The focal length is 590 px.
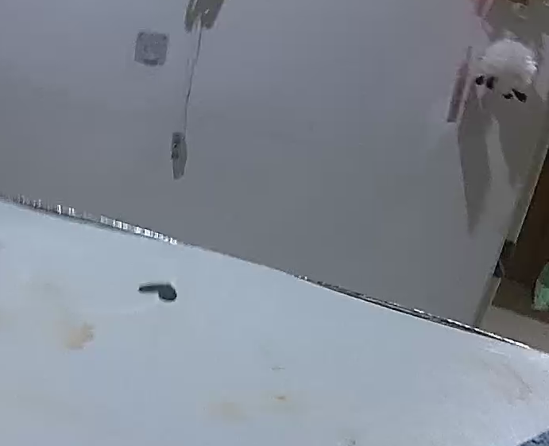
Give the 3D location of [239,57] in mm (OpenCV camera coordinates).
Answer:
(-52, -277, 968)

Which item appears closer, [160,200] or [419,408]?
[419,408]

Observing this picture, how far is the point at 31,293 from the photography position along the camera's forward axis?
371 mm

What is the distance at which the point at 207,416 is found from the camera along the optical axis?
11.79 inches

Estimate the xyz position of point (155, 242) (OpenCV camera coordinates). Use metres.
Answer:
(-0.101, 0.016, 0.498)

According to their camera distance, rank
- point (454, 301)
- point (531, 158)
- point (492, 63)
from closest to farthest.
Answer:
point (492, 63) < point (531, 158) < point (454, 301)

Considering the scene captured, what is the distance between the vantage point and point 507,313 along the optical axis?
275.9 cm

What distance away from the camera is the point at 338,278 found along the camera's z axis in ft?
3.449

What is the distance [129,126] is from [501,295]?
245.1cm

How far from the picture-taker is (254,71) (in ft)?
3.182

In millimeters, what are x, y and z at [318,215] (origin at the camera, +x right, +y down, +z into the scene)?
(76, -13, 1023)

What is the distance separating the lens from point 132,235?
501 millimetres

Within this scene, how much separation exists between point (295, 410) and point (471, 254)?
76.0 cm

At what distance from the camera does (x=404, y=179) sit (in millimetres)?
986

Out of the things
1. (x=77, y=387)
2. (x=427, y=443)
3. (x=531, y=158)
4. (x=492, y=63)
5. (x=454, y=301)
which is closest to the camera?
(x=77, y=387)

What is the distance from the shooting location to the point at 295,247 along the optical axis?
3.427 feet

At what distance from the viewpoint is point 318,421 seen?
0.321 metres

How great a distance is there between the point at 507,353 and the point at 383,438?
201mm

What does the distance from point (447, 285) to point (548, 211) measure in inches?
90.45

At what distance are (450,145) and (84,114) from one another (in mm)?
638

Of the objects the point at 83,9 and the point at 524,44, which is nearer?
the point at 524,44

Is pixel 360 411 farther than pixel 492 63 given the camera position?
No

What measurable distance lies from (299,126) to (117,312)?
0.665 m
